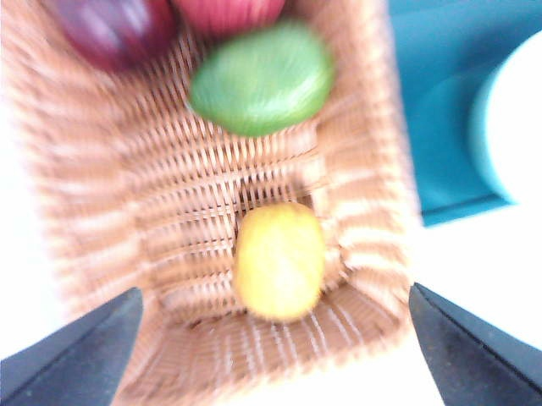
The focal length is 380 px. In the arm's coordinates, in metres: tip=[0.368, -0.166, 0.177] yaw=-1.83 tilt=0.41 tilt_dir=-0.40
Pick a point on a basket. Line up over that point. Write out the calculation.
Basket: pixel (146, 186)
Where the gripper would land: (269, 263)
Gap right in the picture ≈ -0.080 m
Gap up in the picture ≈ 0.049 m
Picture right, in the arm's axes = (cos(yaw), sin(yaw)) = (cos(-1.83), sin(-1.83)) = (-0.256, -0.967)
Picture up, in the arm's axes = (-sin(yaw), cos(yaw)) = (0.967, -0.256)
Move = gap right · picture right + gap up · picture up = -0.080 · (-0.256, -0.967) + 0.049 · (0.967, -0.256) = (0.068, 0.065) m
Target = tip + move = (0.368, -0.166) + (0.068, 0.065) = (0.436, -0.101) m
Length of the move = √(0.068² + 0.065²) = 0.094 m
Lined up before moving (within 0.02 m)? 0.094 ≥ 0.02, so no
